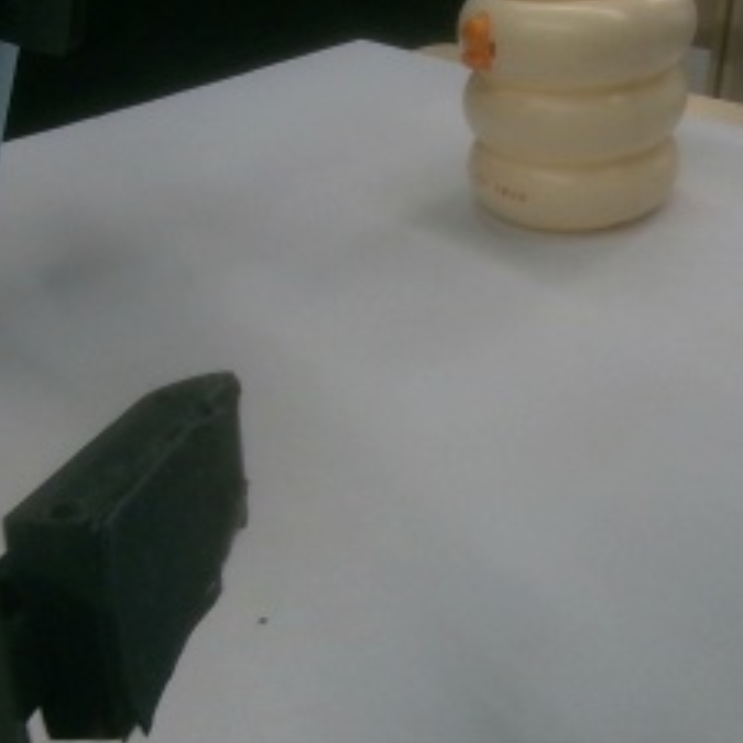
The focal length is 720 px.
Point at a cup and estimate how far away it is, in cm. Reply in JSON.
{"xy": [576, 34], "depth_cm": 28.0}
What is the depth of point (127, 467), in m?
0.07
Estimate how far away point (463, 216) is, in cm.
36.2
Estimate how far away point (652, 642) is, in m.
0.18
